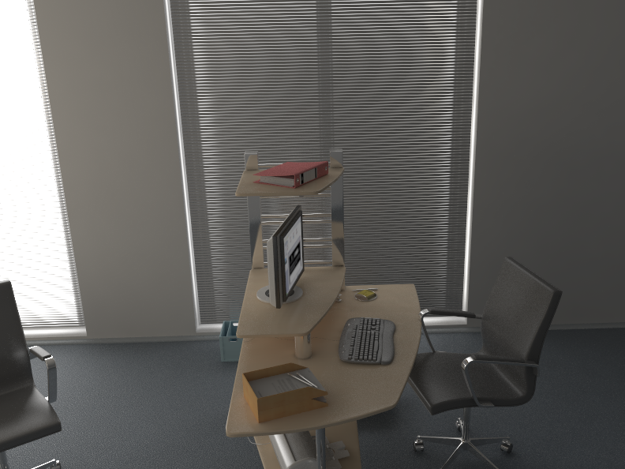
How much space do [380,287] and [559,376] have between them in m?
1.40

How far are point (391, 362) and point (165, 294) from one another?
2277 millimetres

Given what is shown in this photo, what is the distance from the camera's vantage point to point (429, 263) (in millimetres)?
5058

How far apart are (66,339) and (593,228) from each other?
3883 millimetres

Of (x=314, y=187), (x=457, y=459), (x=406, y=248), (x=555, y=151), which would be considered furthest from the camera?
(x=406, y=248)

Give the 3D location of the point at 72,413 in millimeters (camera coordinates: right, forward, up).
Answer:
(-1466, 4303, -1095)

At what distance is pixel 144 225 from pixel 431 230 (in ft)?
6.62

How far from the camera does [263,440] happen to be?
3.50 meters

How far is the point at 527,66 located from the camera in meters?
4.53

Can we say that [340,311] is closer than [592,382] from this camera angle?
Yes

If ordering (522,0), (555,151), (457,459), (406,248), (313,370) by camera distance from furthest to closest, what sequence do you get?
(406,248) > (555,151) > (522,0) > (457,459) > (313,370)

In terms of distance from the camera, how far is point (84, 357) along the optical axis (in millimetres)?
4972

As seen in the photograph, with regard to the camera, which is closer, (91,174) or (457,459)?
(457,459)

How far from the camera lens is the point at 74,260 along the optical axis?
5039 mm

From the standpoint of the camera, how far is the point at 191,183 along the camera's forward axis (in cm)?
487

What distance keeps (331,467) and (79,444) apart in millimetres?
1607

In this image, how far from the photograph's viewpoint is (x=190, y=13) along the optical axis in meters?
4.50

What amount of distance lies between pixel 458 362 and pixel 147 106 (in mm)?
2572

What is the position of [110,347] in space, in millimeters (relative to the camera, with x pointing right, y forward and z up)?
(-1463, 5107, -818)

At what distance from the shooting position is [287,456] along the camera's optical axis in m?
3.14

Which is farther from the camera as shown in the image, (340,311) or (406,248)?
(406,248)

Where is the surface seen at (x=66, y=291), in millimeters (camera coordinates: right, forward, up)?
(-1783, 5120, -416)

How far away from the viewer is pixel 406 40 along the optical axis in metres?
4.55
